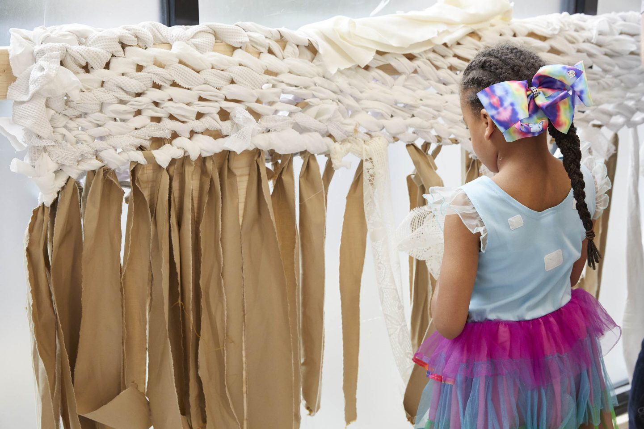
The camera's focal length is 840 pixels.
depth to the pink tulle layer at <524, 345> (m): 1.36
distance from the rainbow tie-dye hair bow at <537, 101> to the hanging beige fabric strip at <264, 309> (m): 0.56
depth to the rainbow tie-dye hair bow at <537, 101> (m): 1.25
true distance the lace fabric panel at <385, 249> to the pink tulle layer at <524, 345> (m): 0.29
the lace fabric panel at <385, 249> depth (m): 1.49
